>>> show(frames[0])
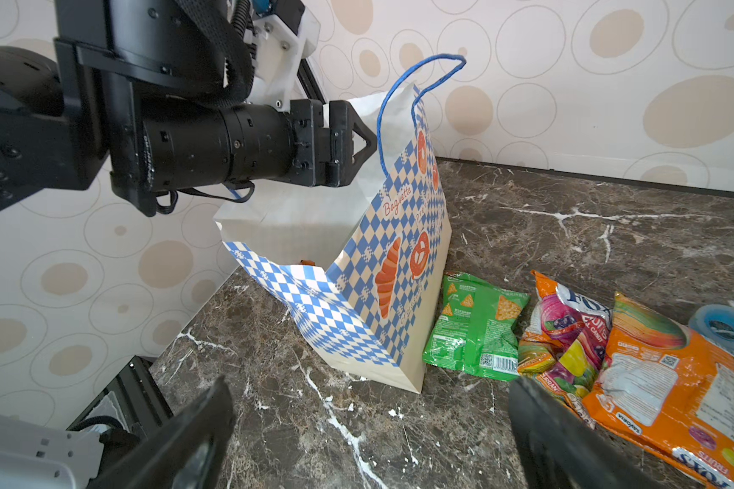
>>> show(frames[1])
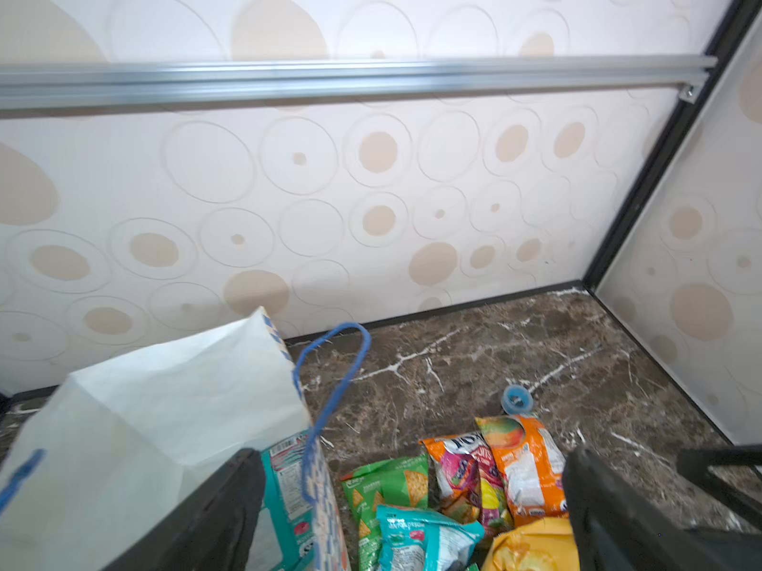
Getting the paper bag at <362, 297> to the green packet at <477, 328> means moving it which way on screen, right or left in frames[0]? Right
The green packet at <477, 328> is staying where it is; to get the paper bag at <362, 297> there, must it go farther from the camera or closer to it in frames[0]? Farther
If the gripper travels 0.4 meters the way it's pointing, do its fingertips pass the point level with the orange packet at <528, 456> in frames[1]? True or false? True
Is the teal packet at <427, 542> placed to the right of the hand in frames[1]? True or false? True
